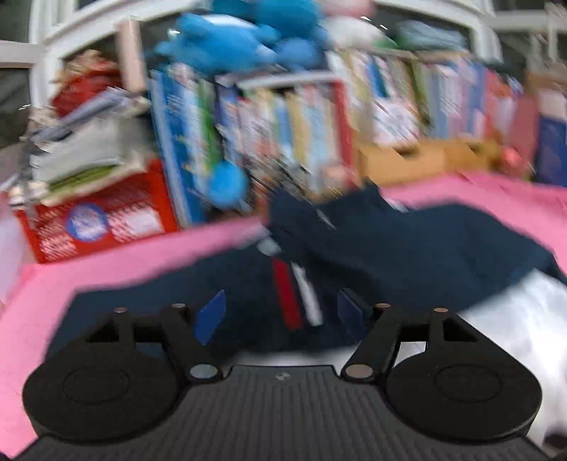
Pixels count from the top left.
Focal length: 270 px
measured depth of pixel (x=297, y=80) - 0.424 metres
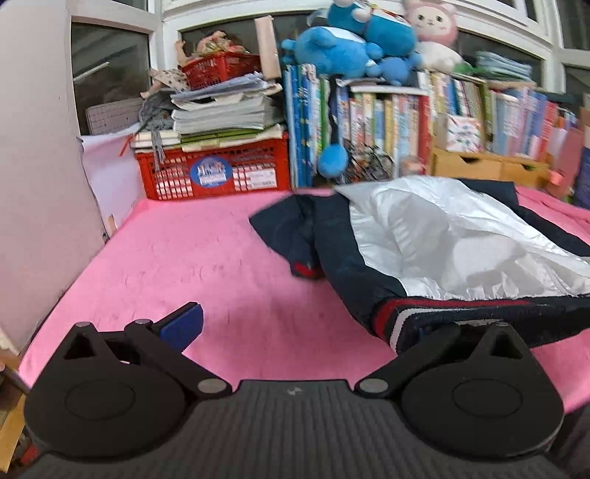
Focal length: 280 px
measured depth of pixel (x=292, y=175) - 0.627 metres
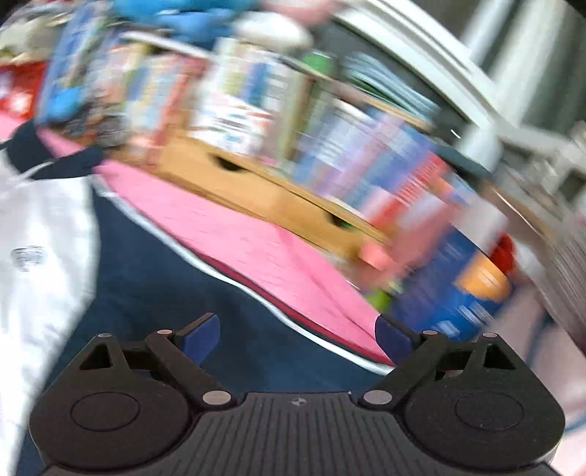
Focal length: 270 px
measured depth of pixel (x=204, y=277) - 0.245 metres
